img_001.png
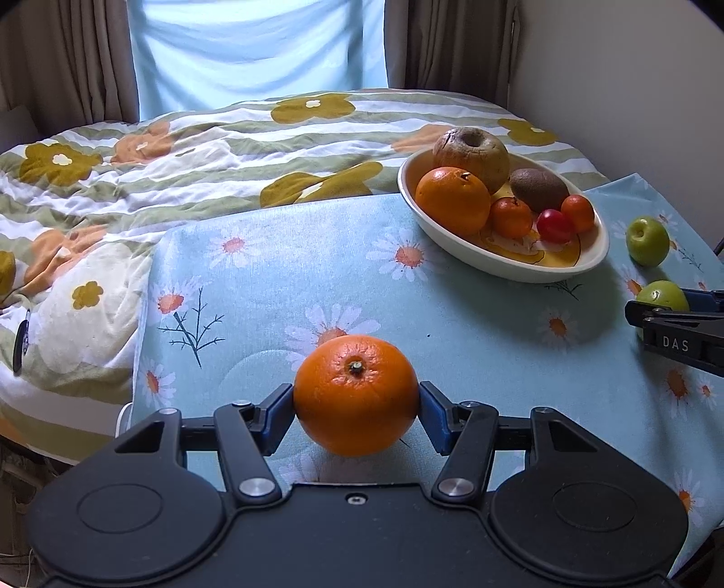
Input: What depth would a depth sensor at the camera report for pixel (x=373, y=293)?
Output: 0.234 m from the camera.
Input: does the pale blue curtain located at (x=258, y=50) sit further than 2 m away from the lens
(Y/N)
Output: N
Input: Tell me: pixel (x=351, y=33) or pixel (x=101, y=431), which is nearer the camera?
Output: The nearer one is pixel (x=101, y=431).
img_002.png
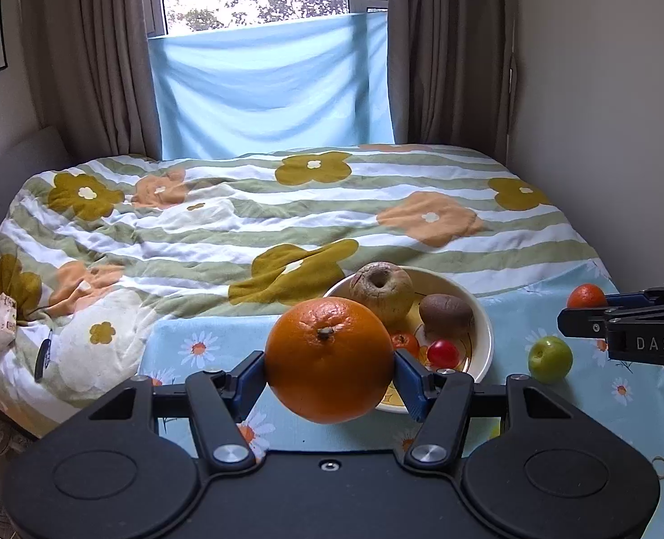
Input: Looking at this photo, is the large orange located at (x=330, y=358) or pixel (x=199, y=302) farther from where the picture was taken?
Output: Pixel (x=199, y=302) is the farther one.
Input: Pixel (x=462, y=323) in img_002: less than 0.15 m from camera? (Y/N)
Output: N
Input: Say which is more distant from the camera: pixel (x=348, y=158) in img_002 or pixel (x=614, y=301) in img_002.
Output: Pixel (x=348, y=158) in img_002, I'd say.
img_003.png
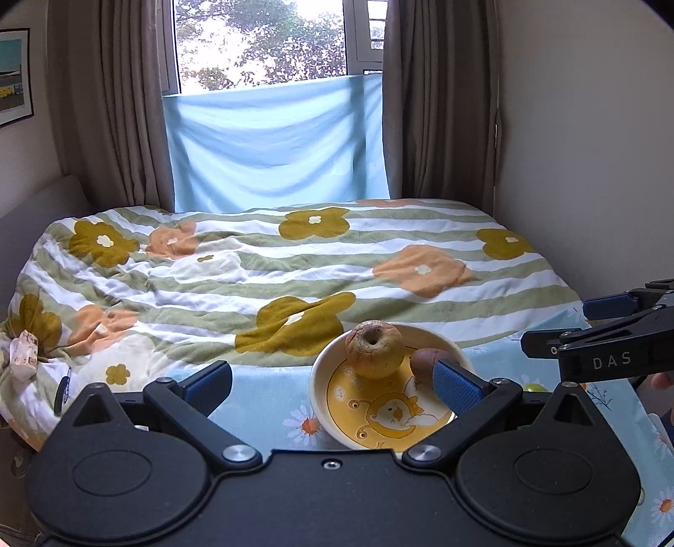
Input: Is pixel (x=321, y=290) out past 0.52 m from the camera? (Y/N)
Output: Y
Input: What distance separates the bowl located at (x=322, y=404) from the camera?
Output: Roughly 0.341 m.
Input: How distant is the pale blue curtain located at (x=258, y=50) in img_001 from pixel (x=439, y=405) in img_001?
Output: ~1.544 m
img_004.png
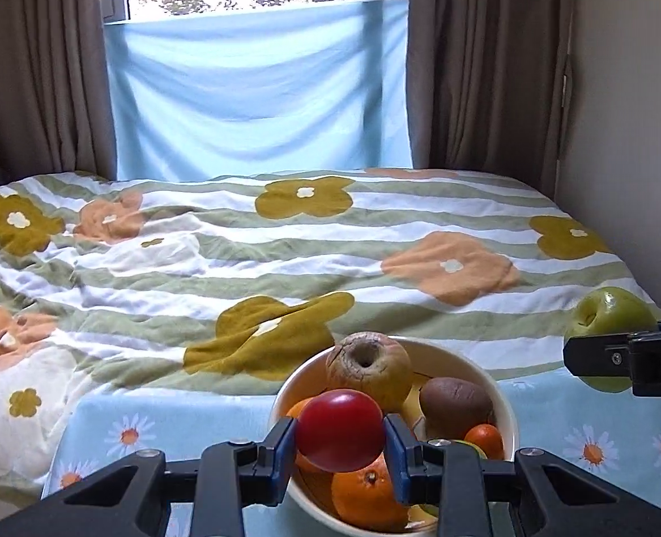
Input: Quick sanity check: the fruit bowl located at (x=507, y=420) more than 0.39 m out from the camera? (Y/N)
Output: N
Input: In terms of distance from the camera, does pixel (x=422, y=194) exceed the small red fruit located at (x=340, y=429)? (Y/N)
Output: Y
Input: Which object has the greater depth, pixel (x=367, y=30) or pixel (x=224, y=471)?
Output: Farther: pixel (x=367, y=30)
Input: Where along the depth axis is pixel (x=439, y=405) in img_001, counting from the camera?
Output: Depth: 0.114 m.
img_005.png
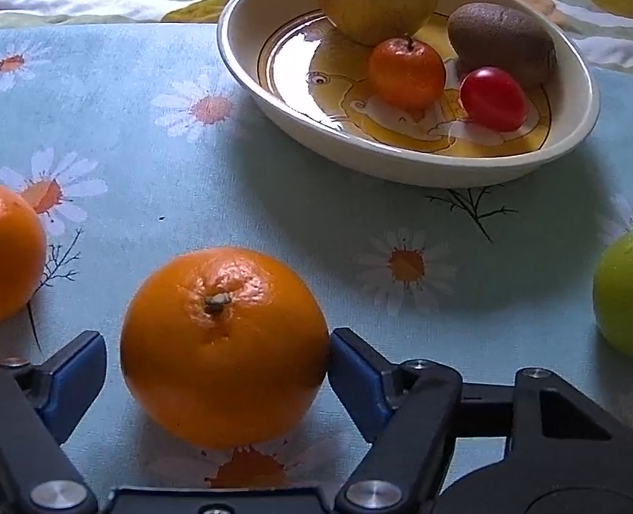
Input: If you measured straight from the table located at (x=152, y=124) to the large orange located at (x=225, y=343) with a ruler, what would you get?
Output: ~0.161 m
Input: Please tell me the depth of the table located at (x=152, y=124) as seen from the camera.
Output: 0.248 m from the camera.
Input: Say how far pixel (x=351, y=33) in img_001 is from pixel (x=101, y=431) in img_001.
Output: Straight line: 1.617 m.
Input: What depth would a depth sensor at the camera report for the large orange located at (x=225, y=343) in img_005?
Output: Roughly 0.125 m.
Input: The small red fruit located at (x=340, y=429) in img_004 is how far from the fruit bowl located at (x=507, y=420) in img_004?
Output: I'd say 0.236 m.
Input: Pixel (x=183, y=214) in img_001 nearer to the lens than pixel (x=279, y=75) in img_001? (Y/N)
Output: Y
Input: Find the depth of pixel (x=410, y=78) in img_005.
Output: The depth is 0.238 m.
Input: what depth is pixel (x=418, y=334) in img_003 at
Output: Depth: 0.410 m.
